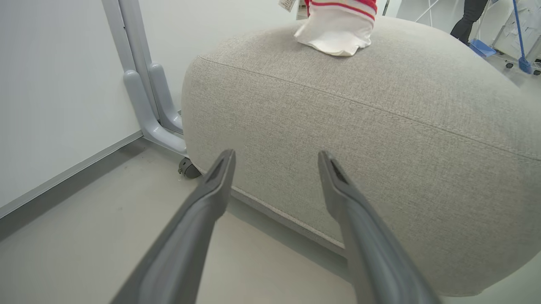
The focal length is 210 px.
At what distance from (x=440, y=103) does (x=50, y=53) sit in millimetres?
600

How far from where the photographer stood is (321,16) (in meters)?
0.277

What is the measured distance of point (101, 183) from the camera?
50.4 centimetres

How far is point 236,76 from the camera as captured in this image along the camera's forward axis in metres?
0.293

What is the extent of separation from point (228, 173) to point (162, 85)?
22.66 inches

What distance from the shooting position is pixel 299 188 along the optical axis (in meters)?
0.297

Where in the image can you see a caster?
[188, 168]

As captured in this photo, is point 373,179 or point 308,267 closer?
point 373,179

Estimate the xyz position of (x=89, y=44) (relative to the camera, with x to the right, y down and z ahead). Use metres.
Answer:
(-0.359, -0.201, 0.392)

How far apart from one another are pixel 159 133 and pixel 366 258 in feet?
1.954

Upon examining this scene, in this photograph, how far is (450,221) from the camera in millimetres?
217

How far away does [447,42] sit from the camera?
1.247ft

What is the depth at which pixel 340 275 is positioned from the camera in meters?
0.389

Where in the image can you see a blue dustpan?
(481, 47)

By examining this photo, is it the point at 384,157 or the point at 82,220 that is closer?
the point at 384,157

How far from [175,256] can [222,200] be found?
3.1cm

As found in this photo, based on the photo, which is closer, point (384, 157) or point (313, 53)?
point (384, 157)

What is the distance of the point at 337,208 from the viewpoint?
0.088m

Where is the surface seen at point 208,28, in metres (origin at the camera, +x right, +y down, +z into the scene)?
(-0.198, -0.373, 0.651)
